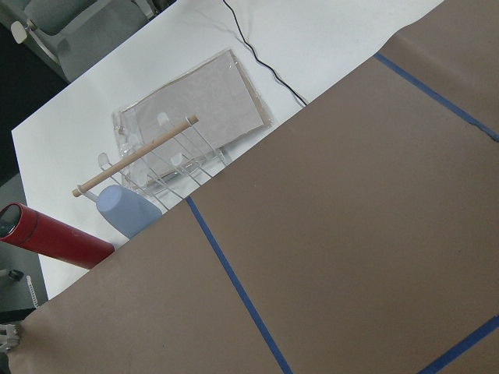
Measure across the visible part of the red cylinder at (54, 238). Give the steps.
Physical size ~ 6.2 cm
Edges: (48, 256), (60, 221)
Size in the image = sqrt((60 - 48)**2 + (256 - 221)**2) = 37 px
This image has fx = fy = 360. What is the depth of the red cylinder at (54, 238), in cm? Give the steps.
Distance from the camera = focal length * physical size / size in the image = 360 * 6.2 / 37 = 60.3 cm
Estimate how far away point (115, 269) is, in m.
0.609
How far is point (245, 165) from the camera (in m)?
0.609
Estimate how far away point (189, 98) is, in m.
0.871
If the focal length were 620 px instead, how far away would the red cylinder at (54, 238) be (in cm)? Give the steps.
Distance from the camera = focal length * physical size / size in the image = 620 * 6.2 / 37 = 103.9 cm
